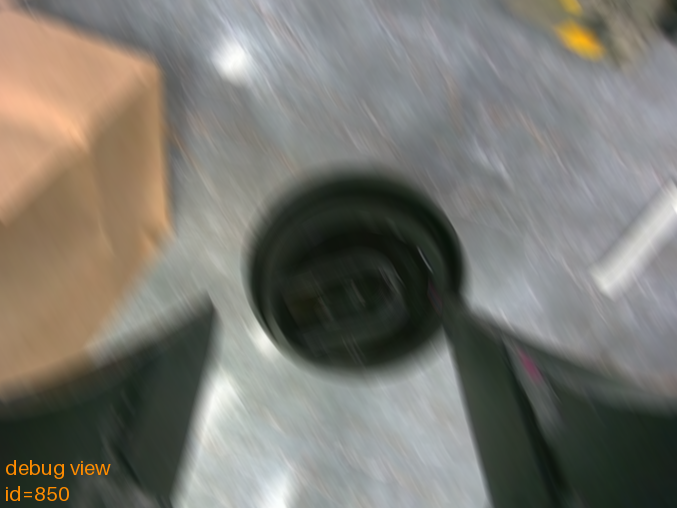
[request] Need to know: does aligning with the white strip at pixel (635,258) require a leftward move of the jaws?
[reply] no
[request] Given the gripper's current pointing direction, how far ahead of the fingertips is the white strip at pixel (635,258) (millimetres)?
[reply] 79 mm
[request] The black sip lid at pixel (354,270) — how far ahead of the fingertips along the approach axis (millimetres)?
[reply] 15 mm
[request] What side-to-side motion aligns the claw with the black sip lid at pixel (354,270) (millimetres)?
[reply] right 9 mm
